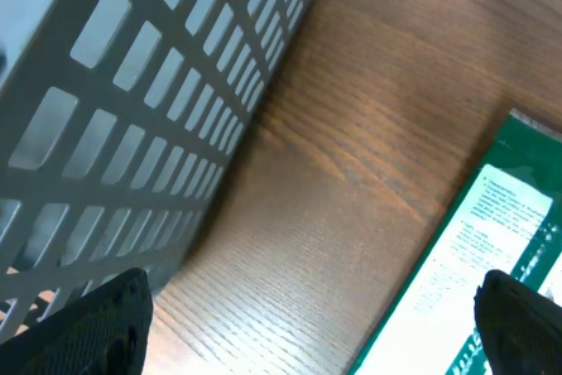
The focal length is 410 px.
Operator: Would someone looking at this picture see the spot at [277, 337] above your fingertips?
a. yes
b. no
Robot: b
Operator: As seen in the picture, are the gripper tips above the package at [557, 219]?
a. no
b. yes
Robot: a
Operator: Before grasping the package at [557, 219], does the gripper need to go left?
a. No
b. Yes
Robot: a
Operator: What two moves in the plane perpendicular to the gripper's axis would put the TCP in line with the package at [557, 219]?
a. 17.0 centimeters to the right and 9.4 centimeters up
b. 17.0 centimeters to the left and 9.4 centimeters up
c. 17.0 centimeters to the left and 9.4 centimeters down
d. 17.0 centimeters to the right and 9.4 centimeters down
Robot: d
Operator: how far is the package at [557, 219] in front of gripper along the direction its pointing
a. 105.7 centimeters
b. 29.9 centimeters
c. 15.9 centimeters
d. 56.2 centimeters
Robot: c
